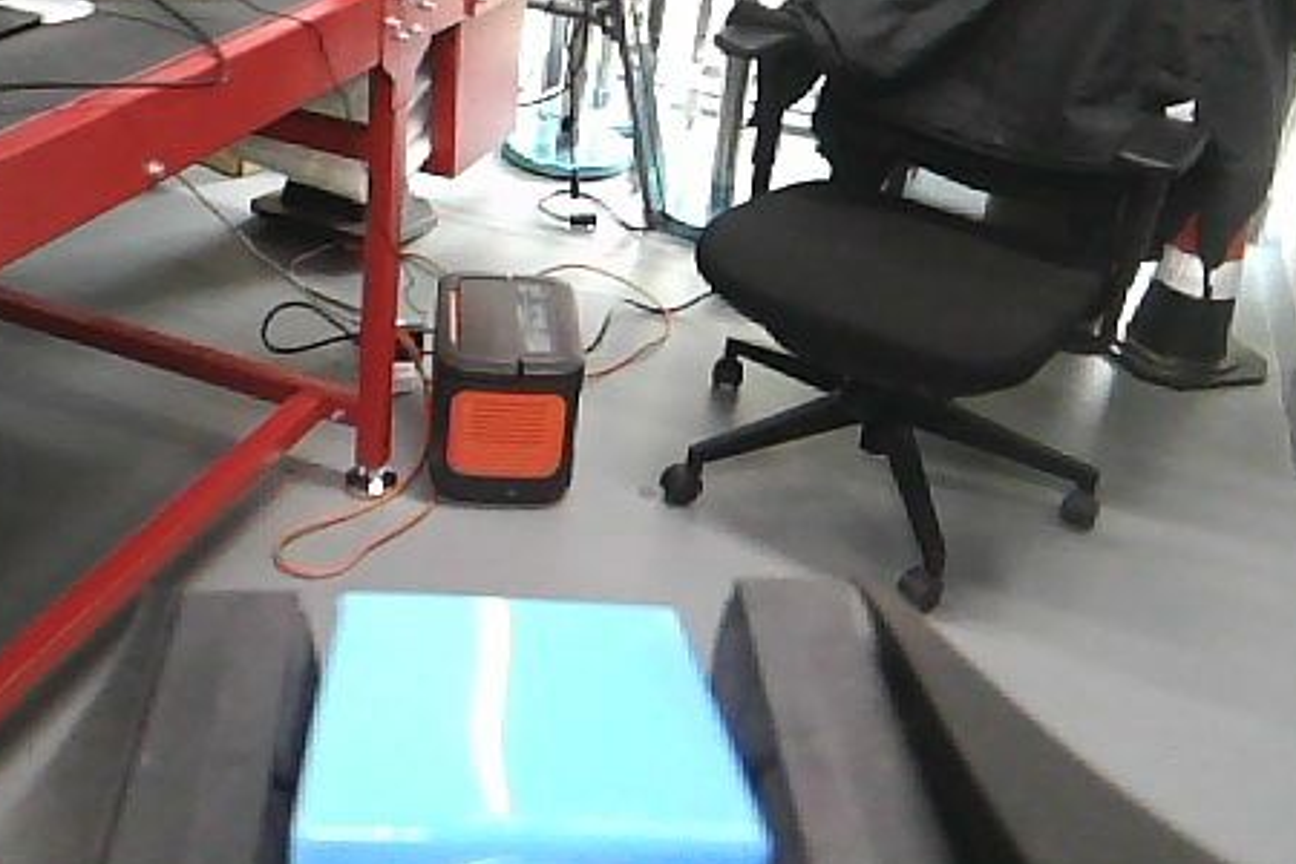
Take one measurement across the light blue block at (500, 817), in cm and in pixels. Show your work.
Real span ≈ 2.7 cm
Endpoints: (295, 817), (758, 817)
Span in the image = 758 - 295 = 463 px
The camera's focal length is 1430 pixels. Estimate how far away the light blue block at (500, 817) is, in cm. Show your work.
Distance from the camera = focal length × real span / span in the image = 1430 × 2.7 / 463 = 8.3 cm
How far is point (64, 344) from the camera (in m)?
2.441
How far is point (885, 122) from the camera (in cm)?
216.5
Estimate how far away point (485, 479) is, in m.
2.077
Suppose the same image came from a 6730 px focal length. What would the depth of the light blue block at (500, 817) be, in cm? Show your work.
Distance from the camera = focal length × real span / span in the image = 6730 × 2.7 / 463 = 39.2 cm
